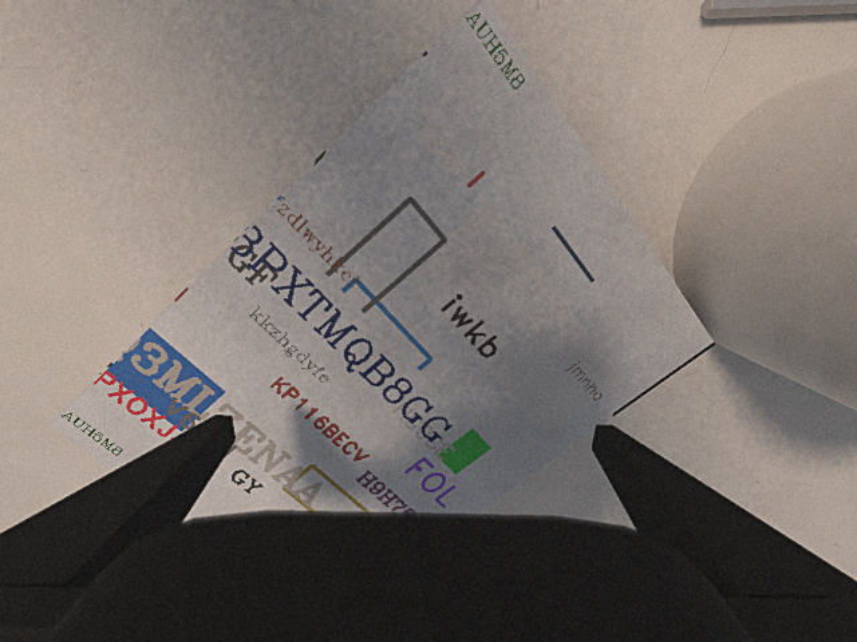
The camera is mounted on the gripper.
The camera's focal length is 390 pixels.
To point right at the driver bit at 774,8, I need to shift 3.9 inches right and 4.2 inches up.
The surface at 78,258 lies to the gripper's left.
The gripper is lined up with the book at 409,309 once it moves 0.1 inches left and 1.0 inches up.
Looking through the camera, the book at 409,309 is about 4.7 inches away.
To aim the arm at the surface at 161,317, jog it 3.0 inches left and 0.9 inches up.
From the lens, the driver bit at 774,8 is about 4.1 inches away.
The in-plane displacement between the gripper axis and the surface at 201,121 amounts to 2.4 inches left and 3.1 inches up.
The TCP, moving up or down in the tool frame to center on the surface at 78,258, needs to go 1.5 inches up.
